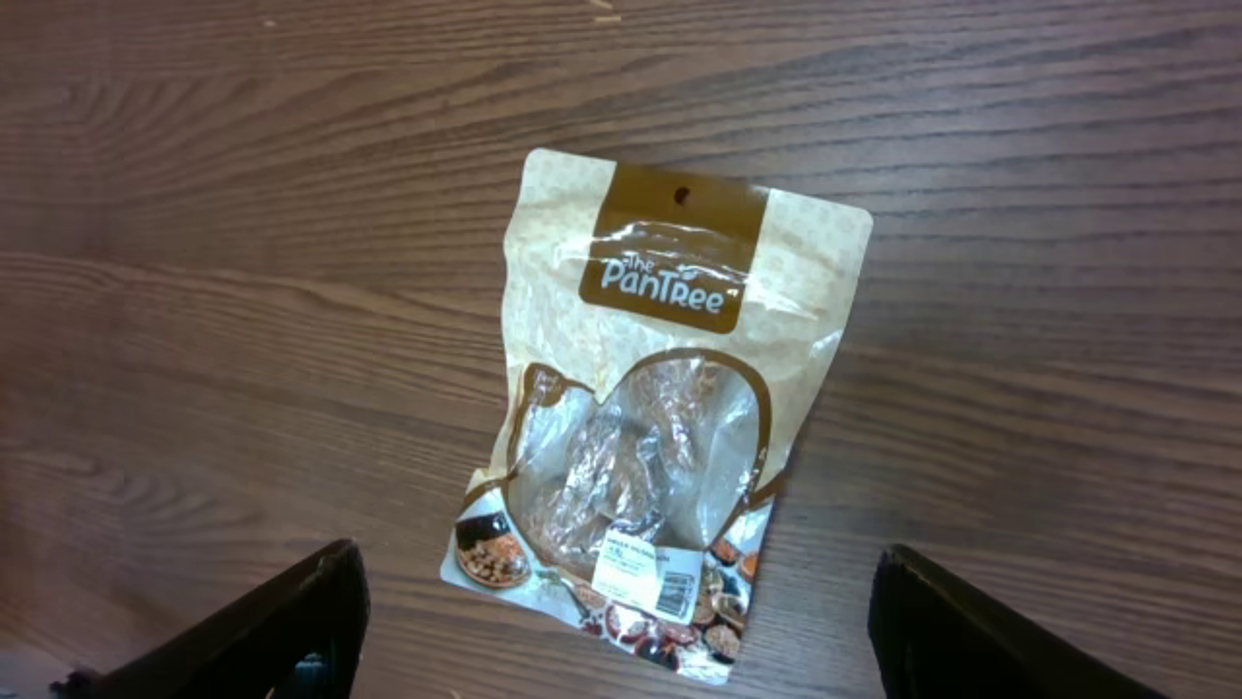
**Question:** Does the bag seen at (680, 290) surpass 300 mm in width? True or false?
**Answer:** False.

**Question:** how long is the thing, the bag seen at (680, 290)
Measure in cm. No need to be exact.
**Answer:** 22 cm.

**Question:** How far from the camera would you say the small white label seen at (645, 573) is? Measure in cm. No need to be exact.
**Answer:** 29 cm.

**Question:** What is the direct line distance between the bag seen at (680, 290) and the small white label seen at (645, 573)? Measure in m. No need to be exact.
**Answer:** 0.13 m.

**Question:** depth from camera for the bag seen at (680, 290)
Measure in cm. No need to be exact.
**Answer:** 27 cm.

